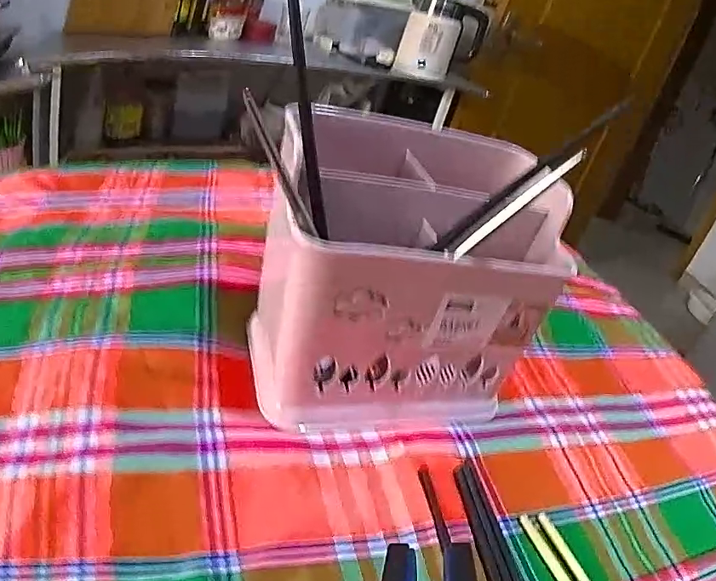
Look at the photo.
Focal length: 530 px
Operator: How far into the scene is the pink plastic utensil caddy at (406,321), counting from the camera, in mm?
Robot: 247 mm
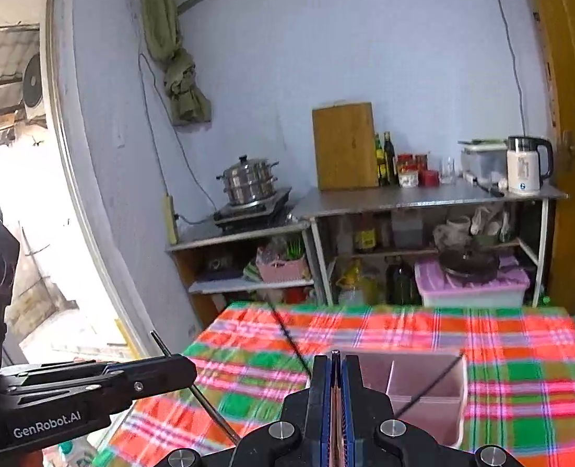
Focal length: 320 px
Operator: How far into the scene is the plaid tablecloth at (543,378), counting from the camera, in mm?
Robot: 302 mm
